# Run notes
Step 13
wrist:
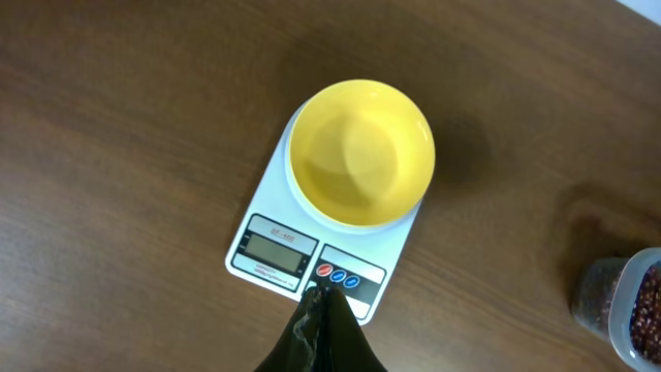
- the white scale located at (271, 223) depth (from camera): 31.6 centimetres
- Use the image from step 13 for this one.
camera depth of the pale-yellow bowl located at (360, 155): 31.2 centimetres
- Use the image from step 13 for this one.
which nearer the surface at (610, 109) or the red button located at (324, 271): The red button located at (324, 271)
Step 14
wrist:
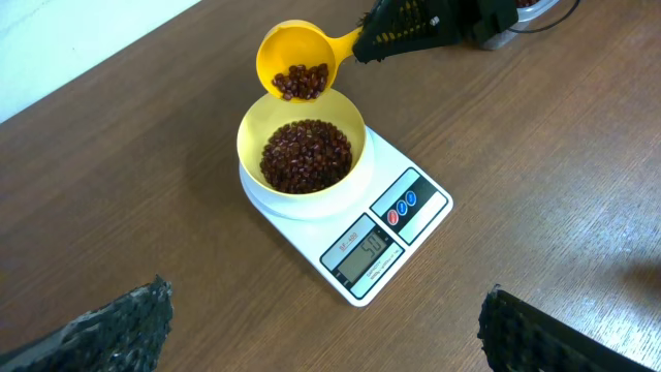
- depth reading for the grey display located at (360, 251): 33.0 centimetres
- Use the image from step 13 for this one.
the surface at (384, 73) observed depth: 36.6 centimetres
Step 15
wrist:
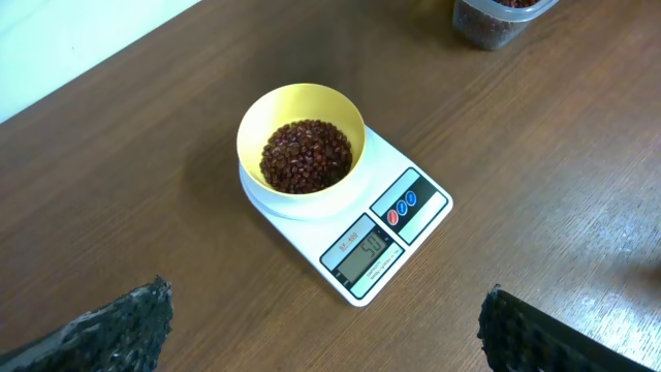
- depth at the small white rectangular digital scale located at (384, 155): 36.9 centimetres
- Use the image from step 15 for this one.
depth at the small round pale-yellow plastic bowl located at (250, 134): 32.7 centimetres
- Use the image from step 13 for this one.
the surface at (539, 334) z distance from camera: 36.9 centimetres
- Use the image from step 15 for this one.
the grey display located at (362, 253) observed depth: 33.0 centimetres
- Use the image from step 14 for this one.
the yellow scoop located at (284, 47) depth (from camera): 26.9 centimetres
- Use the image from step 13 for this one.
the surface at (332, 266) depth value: 32.3 centimetres
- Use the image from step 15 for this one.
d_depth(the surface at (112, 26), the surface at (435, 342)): 13.8 centimetres
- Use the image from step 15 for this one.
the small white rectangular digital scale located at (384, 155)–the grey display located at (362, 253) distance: 11.1 centimetres
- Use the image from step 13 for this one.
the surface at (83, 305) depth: 30.8 centimetres
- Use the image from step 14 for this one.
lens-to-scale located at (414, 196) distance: 35.2 centimetres
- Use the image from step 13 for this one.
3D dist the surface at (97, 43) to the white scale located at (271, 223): 24.6 centimetres
